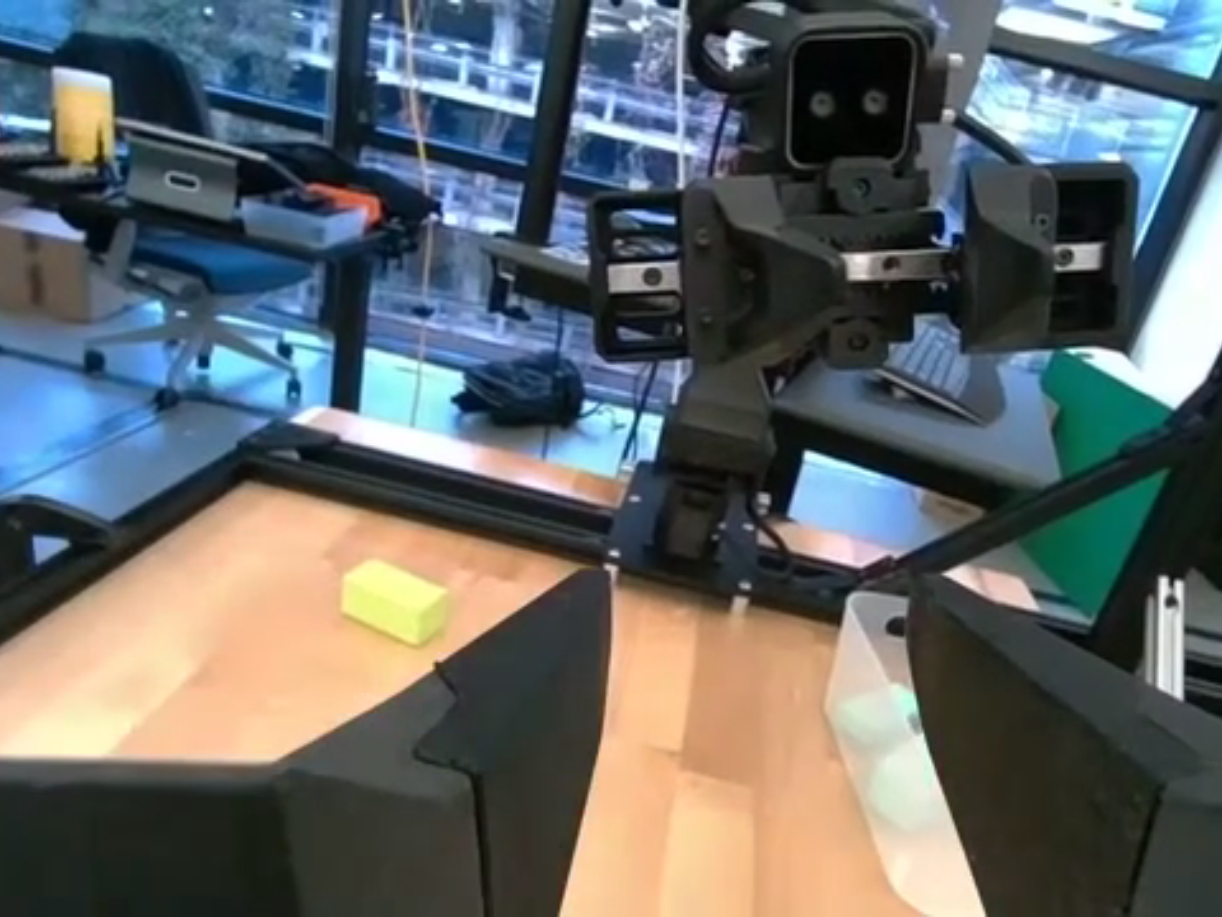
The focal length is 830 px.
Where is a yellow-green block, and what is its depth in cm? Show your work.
Location: (400, 602)
Endpoints: (345, 581), (444, 623)
Apparent size = sqrt((444 - 345)**2 + (623 - 581)**2) = 108 px
Physical size ~ 6.9 cm
Depth = focal length * physical size / apparent size = 830 * 6.9 / 108 = 53.0 cm
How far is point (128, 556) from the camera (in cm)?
54.4
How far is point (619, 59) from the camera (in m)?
3.103
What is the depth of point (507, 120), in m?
3.239
